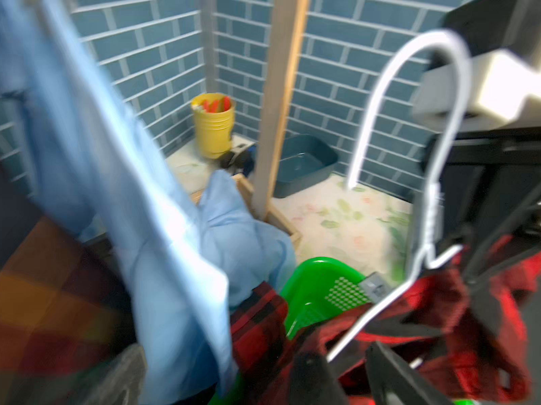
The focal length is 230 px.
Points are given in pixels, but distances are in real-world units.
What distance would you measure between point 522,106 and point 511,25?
0.032 meters

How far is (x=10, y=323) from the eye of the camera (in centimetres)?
17.3

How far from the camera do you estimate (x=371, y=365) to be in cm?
9.1

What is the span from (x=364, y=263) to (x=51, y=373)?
0.547 m

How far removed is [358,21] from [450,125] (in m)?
0.594

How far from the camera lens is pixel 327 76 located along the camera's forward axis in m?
0.668

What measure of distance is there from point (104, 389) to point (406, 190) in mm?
846

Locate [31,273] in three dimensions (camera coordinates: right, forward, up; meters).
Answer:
(-0.222, 0.192, -0.062)

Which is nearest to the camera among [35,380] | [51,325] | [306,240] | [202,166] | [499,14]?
[499,14]

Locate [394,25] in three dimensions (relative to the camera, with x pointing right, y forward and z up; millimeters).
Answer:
(273, 550, 368)

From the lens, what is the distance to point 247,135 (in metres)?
0.890

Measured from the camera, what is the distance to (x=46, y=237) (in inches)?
8.20

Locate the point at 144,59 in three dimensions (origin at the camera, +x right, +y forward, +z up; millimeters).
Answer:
(-316, 564, 332)

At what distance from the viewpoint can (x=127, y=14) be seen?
0.495 m

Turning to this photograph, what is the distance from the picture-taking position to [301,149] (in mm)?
789

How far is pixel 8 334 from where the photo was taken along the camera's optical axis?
0.171 m

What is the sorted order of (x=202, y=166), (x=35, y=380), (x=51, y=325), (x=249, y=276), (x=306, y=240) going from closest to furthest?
(x=35, y=380), (x=51, y=325), (x=249, y=276), (x=306, y=240), (x=202, y=166)

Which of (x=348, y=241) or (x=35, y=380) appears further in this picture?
(x=348, y=241)

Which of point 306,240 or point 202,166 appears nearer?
point 306,240

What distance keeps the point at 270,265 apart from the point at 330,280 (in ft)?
0.373

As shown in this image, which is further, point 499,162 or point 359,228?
point 359,228

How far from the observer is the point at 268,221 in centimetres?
54.2

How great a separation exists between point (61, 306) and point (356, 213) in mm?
628
